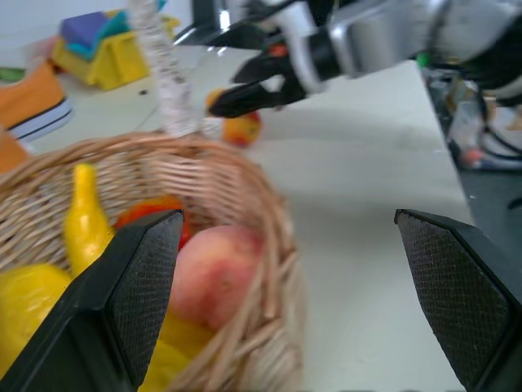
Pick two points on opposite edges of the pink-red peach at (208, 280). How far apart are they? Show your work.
Actual size ≈ 5.9 cm
Opposite edges: (190, 321), (234, 226)
Apparent size = √((234 - 190)² + (321 - 226)²) = 105 px
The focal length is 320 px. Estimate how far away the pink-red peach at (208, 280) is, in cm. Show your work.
Distance from the camera = focal length × actual size / apparent size = 320 × 5.9 / 105 = 18.0 cm
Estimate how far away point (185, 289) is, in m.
0.18
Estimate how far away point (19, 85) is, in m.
0.39
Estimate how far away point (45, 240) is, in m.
0.23
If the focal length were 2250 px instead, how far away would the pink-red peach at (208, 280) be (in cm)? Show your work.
Distance from the camera = focal length × actual size / apparent size = 2250 × 5.9 / 105 = 126.4 cm
